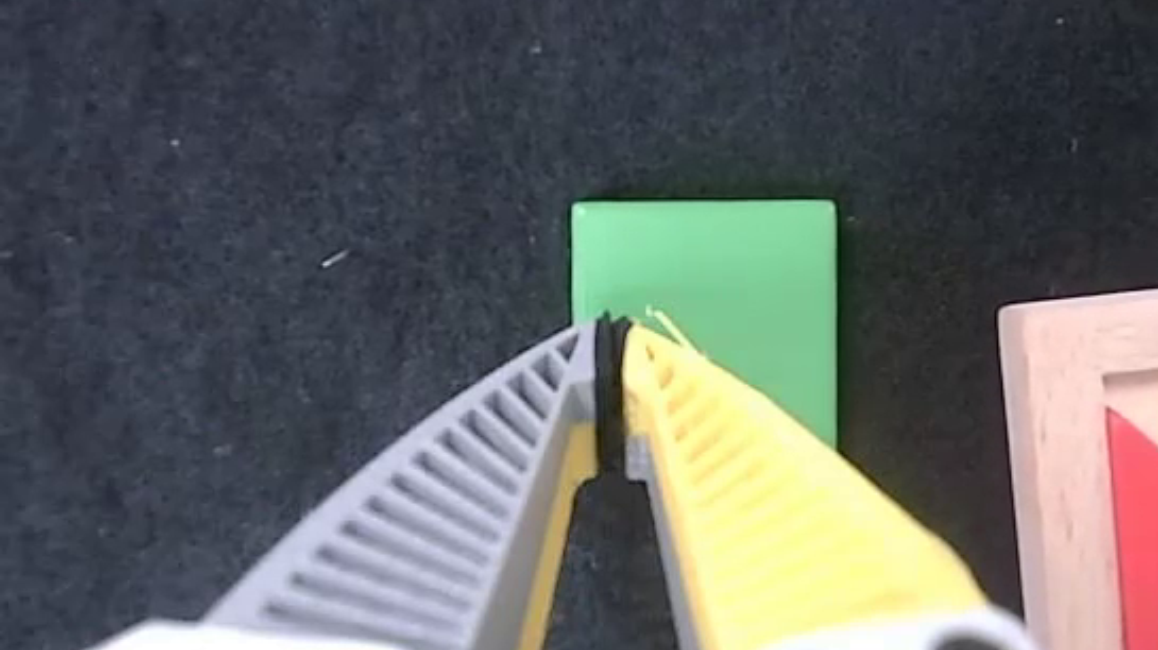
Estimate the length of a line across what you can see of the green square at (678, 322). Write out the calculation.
Actual size ≈ 3.5 cm
Opposite edges: (572, 322), (838, 322)
Size in pixels = 838 − 572 = 266 px
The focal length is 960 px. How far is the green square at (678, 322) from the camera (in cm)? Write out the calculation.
Distance from the camera = focal length × actual size ÷ size in pixels = 960 × 3.5 ÷ 266 = 12.6 cm
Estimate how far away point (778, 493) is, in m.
0.093
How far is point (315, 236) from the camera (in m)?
0.132
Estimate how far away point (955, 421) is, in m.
0.135
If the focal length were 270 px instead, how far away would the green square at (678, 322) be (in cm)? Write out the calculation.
Distance from the camera = focal length × actual size ÷ size in pixels = 270 × 3.5 ÷ 266 = 3.6 cm
